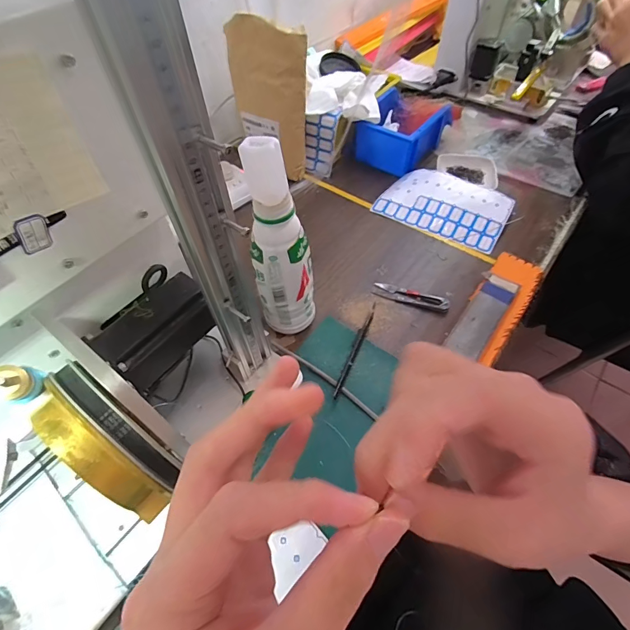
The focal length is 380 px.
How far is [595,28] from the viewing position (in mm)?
623

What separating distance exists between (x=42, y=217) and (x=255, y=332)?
206mm

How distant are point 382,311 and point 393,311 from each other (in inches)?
0.58

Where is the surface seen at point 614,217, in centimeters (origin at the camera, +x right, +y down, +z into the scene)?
(48.3, -15.7, 61.5)

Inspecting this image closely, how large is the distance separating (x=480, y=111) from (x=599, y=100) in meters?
0.255

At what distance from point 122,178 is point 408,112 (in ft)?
1.905

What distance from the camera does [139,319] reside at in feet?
1.176

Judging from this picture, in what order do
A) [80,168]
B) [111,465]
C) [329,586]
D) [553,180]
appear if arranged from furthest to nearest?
[553,180], [80,168], [111,465], [329,586]

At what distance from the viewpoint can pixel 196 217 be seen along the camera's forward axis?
9.90 inches

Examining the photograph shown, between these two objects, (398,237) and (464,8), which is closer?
(398,237)

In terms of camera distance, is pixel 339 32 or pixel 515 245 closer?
pixel 515 245

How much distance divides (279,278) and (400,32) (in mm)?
814

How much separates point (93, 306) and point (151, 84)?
252 mm

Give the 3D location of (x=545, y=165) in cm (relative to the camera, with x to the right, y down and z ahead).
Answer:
(40.9, -26.5, 67.5)

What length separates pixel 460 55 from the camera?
738 millimetres

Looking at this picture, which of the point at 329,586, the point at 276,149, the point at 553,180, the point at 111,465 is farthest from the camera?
the point at 553,180

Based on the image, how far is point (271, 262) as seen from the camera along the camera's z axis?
381mm

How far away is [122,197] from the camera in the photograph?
0.958 ft

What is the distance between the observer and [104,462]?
8.87 inches

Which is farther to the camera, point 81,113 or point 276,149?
point 276,149

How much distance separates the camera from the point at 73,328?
1.176ft

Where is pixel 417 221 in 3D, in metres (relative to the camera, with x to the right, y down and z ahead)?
(0.165, -0.149, 0.607)

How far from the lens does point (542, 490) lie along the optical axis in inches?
6.09
